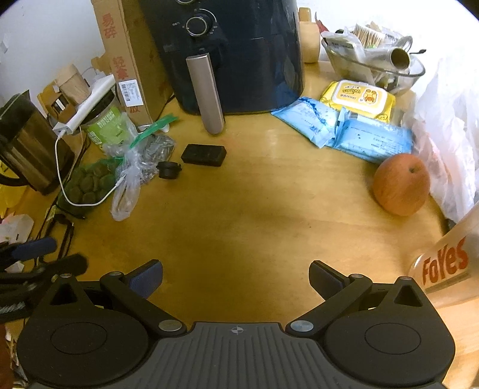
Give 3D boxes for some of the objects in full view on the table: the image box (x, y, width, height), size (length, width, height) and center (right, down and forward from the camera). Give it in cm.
1. orange round fruit: [372, 154, 59, 62]; [6.6, 6.0, 6.8]; [19.9, -0.7, 22.7] cm
2. small black plastic cap: [157, 161, 25, 18]; [3.4, 1.8, 3.4]; [-10.6, -3.4, 33.5] cm

